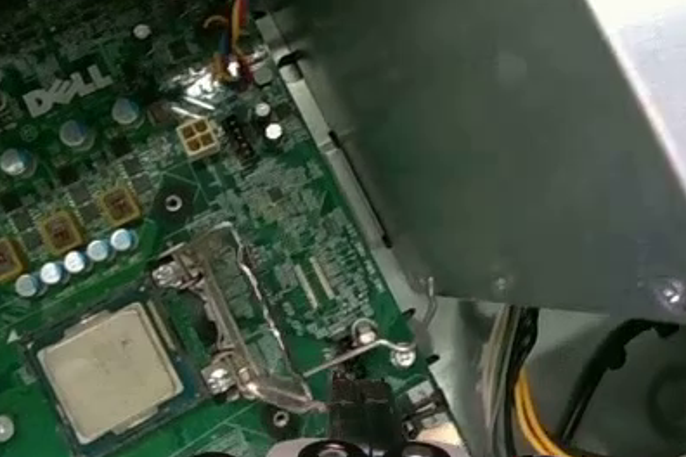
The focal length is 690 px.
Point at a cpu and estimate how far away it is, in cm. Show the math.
Location: (108, 369)
Edges: (54, 396), (168, 350)
Span in pixels = √((168 - 54)² + (396 - 350)²) = 123 px
Real span ≈ 3.5 cm
Depth = focal length × real span / span in pixels = 690 × 3.5 / 123 = 19.6 cm
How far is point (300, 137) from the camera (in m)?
0.227
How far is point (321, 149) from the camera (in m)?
0.235
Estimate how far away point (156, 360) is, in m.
0.205
